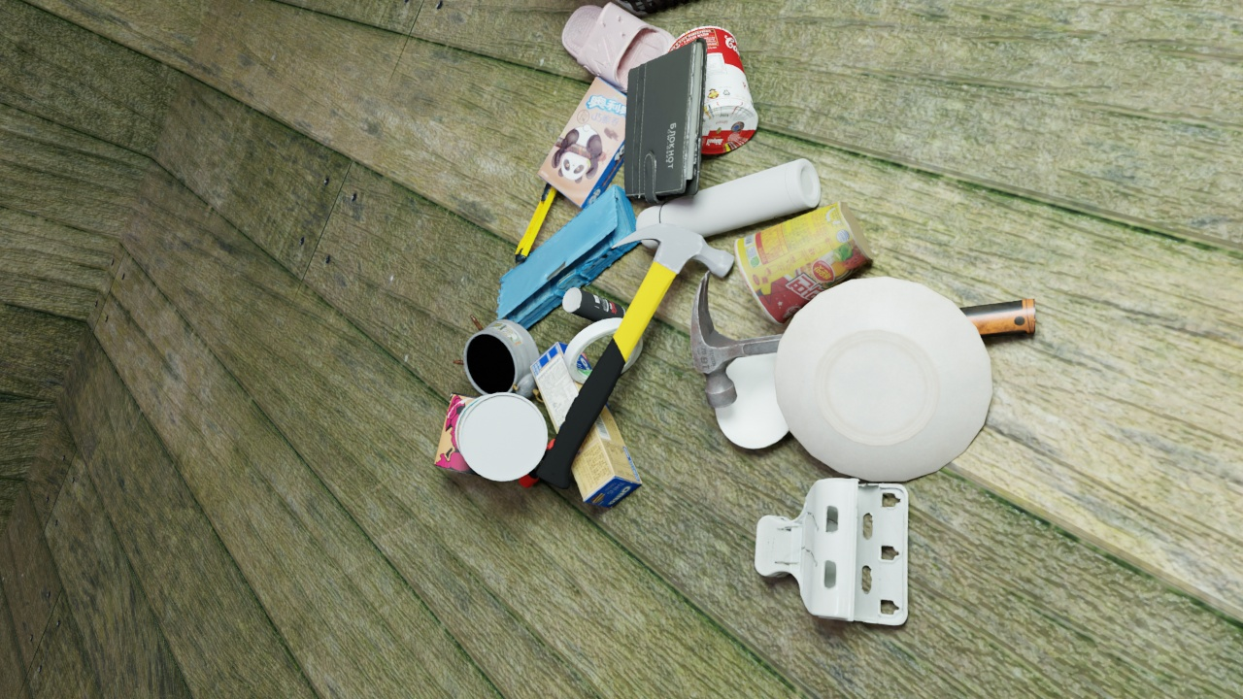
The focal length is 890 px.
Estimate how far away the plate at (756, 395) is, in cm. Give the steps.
Edge pixels: (754, 355), (753, 449)
Actual span across the view ≈ 9.8 cm
Span in the image = √((754 - 753)² + (449 - 355)²) = 94 px
Distance from the camera = focal length · actual span / span in the image = 890 · 9.8 / 94 = 92.8 cm
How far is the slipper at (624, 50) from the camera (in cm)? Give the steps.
Edge pixels: (573, 12), (654, 58)
Actual span across the view ≈ 12.6 cm
Span in the image = √((654 - 573)² + (58 - 12)²) = 93 px
Distance from the camera = focal length · actual span / span in the image = 890 · 12.6 / 93 = 120.6 cm
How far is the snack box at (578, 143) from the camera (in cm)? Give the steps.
Edge pixels: (623, 93), (561, 194)
Actual span across the view ≈ 15.5 cm
Span in the image = √((623 - 561)² + (194 - 93)²) = 119 px
Distance from the camera = focal length · actual span / span in the image = 890 · 15.5 / 119 = 115.9 cm
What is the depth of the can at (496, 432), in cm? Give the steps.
Edge pixels: (454, 436), (548, 436)
Actual span across the view ≈ 11.3 cm
Span in the image = 548 - 454 = 94 px
Distance from the camera = focal length · actual span / span in the image = 890 · 11.3 / 94 = 107.0 cm
